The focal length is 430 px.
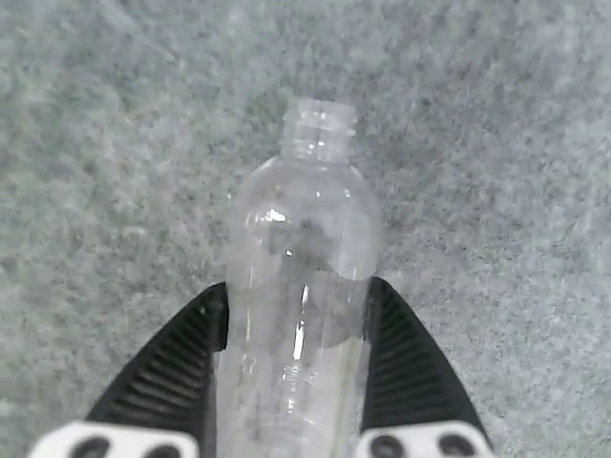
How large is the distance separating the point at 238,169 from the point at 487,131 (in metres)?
0.078

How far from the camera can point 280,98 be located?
0.407 ft

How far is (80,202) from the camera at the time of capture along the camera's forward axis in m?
0.125

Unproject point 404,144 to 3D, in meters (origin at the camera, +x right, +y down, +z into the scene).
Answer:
(0.028, -0.026, 0.133)

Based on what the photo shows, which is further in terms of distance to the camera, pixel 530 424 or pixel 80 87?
pixel 530 424

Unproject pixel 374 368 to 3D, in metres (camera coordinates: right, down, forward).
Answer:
(0.014, 0.032, 0.098)

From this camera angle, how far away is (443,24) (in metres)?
0.125

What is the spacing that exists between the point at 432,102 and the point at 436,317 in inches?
2.85

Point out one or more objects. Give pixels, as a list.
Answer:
- clear plastic bottle (305, 215)

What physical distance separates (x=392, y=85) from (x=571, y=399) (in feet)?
0.459

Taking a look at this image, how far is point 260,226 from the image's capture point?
12.5 centimetres

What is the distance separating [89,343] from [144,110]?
7.5cm

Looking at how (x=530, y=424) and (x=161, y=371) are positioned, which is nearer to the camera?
(x=161, y=371)

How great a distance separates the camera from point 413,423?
0.271ft

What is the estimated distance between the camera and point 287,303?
131 millimetres

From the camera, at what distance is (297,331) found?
133 millimetres

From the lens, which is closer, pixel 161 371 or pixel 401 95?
pixel 161 371

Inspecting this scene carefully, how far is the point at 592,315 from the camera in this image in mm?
159
